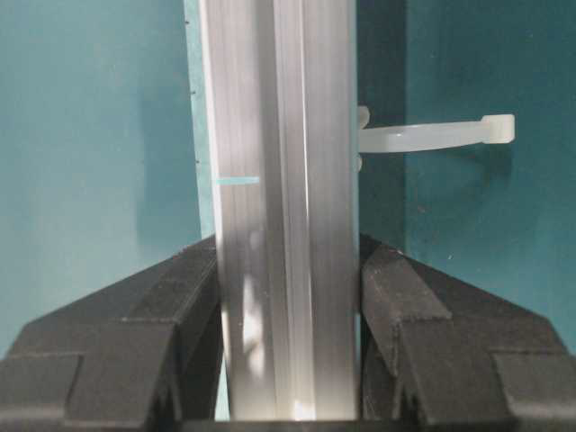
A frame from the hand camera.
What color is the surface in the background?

Teal, or blue-green

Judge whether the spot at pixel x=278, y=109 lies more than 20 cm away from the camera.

Nope.

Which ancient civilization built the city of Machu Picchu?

The Inca built Machu Picchu in the 15th century.

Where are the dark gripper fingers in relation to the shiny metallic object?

They are on either side of its lower part.

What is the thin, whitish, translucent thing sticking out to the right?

A plastic strip, possibly a cable tie

